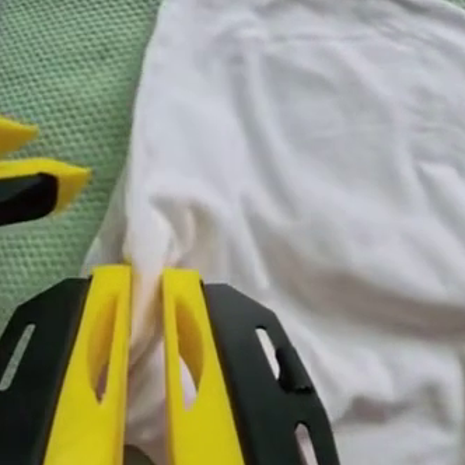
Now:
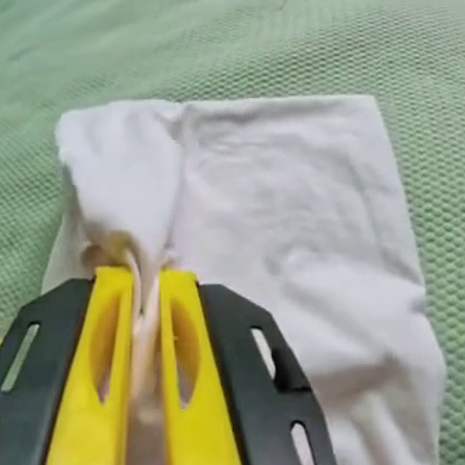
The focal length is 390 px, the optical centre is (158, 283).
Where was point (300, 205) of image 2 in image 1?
[452, 120]
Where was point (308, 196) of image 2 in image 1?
[462, 116]
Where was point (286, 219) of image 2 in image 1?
[437, 129]
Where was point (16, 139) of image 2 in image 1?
out of view
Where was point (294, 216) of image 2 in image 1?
[445, 129]
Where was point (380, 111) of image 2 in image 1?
out of view
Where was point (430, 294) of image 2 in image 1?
out of view
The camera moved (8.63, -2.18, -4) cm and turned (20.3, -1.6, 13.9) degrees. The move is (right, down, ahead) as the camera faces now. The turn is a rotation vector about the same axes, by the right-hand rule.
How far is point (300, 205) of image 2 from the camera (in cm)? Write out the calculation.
In image 1: (452, 120)
Lens distortion: too large to triangulate
Depth ≈ 29.6 cm
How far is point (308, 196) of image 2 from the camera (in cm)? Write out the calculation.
In image 1: (462, 116)
Lens distortion: too large to triangulate
Depth ≈ 29.6 cm
